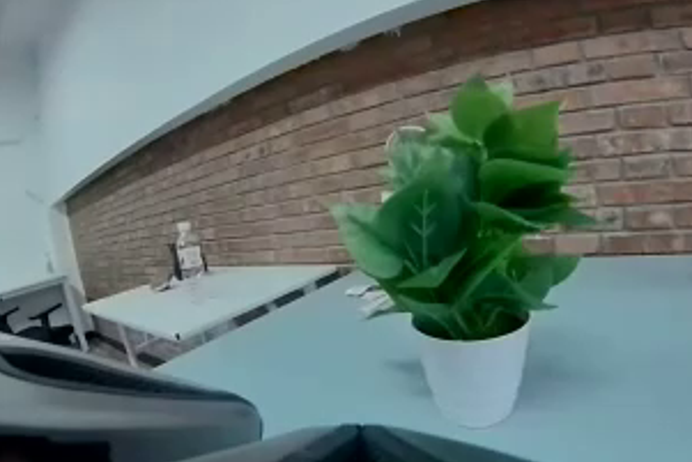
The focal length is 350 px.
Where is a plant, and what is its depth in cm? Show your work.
Location: (470, 249)
Edge pixels: (377, 286), (567, 152)
Apparent size = √((567 - 377)² + (286 - 152)²) = 232 px
Actual size ≈ 16.8 cm
Depth = focal length · actual size / apparent size = 350 · 16.8 / 232 = 25.3 cm
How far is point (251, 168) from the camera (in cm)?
123.1
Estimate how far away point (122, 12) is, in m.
1.312
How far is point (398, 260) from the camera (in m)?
0.261
